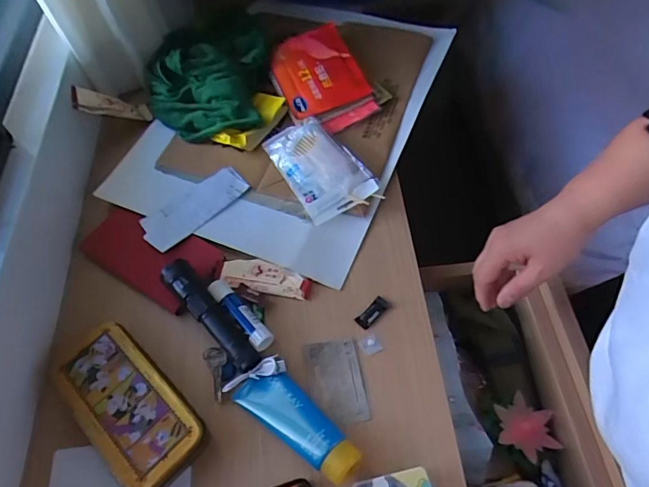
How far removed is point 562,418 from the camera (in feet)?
1.73

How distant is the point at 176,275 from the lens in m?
0.51

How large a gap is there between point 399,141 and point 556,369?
35.0 centimetres

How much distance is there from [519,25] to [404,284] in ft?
2.50

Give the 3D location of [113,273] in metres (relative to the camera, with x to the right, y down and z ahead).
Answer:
(-0.271, 0.038, 0.567)

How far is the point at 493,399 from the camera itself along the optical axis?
21.98 inches

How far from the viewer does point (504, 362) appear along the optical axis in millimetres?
575

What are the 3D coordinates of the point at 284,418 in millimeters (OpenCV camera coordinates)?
(-40, 175, 445)

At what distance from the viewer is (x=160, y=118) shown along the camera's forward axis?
0.66m

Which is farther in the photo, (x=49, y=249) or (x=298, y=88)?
(x=298, y=88)

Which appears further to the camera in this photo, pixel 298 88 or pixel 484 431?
pixel 298 88

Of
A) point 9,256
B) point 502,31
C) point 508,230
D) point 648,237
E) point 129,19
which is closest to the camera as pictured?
point 648,237

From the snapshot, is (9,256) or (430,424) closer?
(430,424)

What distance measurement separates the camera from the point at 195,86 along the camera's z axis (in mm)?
645

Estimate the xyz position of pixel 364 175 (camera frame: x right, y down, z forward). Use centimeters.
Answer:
(5.1, -8.8, 59.1)

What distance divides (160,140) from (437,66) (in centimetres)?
43.6

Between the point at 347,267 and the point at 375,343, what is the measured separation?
0.10 metres

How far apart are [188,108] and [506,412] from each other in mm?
573

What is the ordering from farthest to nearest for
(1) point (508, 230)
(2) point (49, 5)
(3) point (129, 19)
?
(3) point (129, 19), (2) point (49, 5), (1) point (508, 230)

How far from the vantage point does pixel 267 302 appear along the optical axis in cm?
53.1

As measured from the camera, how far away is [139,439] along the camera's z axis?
435 mm

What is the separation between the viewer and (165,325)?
531 mm

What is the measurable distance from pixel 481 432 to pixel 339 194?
32.2cm
